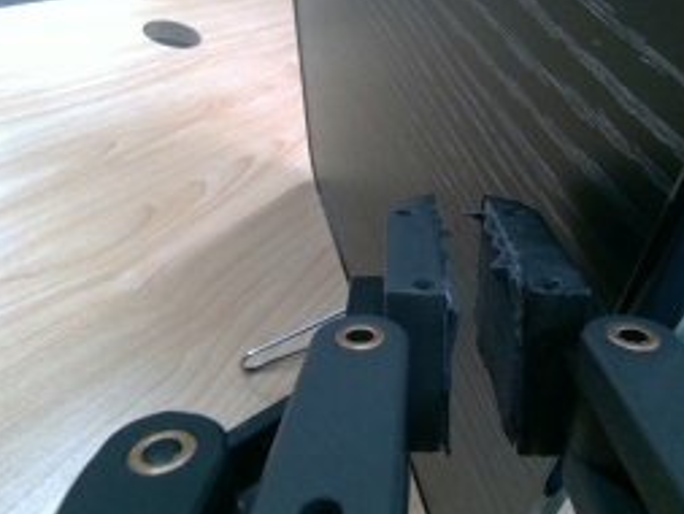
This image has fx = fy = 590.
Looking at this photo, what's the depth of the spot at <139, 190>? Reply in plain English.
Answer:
The camera sees the spot at <139, 190> at a depth of 14.9 inches.
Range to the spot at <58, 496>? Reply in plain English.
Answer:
The spot at <58, 496> appears at a camera distance of 9.6 inches.
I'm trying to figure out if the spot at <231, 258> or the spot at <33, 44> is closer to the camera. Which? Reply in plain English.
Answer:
Out of the spot at <231, 258> and the spot at <33, 44>, closest to the camera is the spot at <231, 258>.
